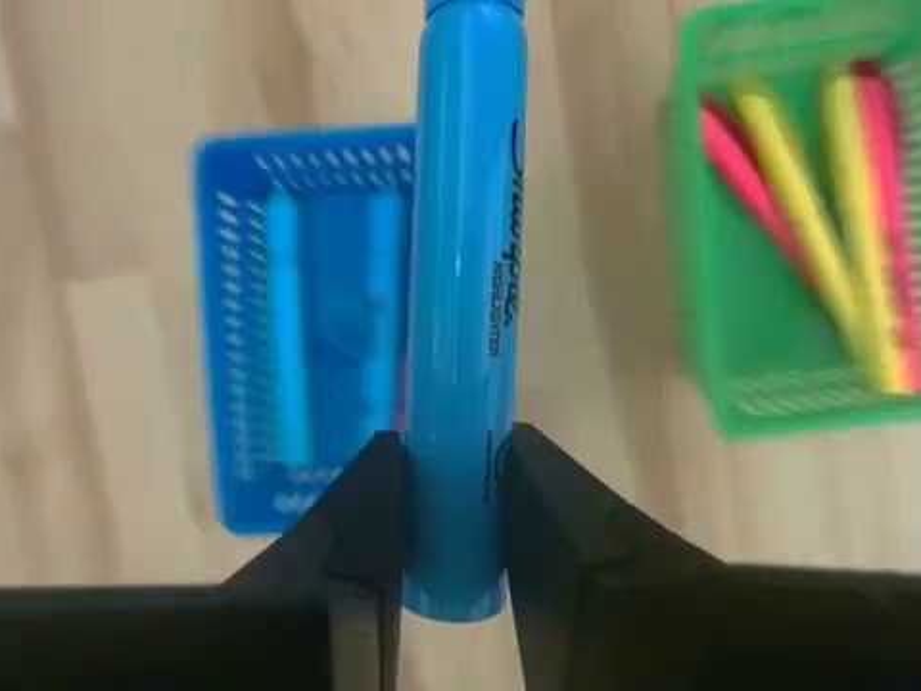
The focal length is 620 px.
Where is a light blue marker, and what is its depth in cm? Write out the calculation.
Pixel: (461, 288)
Endpoints: (410, 307), (517, 312)
Apparent span = √((517 − 410)² + (312 − 307)²) = 107 px
True span ≈ 1.6 cm
Depth = focal length × true span / apparent span = 620 × 1.6 / 107 = 9.3 cm
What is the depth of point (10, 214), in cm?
30.0
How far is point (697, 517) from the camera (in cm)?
28.7
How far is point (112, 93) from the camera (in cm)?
29.0
